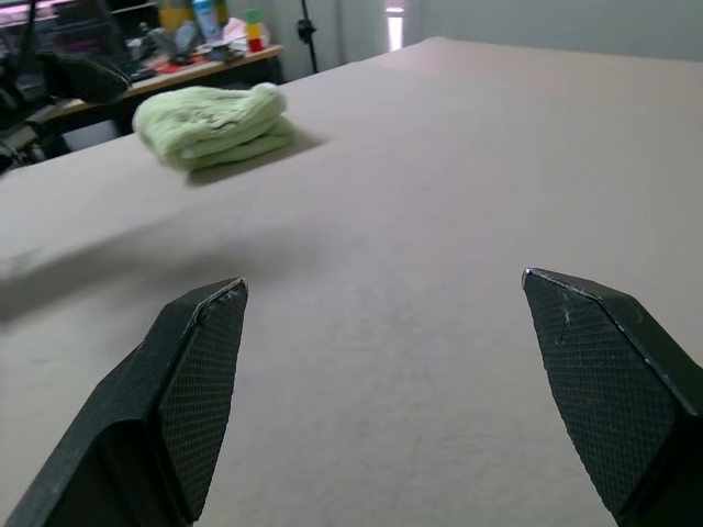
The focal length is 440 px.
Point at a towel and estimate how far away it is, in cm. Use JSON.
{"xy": [199, 126], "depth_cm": 43.4}
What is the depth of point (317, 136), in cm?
49.8
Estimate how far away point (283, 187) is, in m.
0.40
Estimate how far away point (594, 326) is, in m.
0.08
